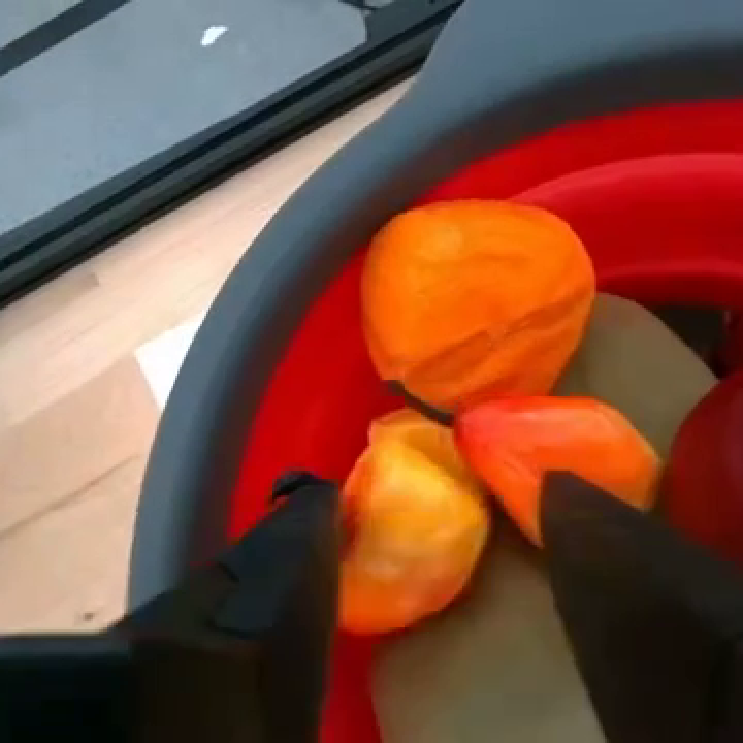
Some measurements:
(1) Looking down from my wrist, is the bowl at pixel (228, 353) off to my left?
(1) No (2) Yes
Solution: 2
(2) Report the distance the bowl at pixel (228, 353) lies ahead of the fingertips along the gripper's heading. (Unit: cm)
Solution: 1.5 centimetres
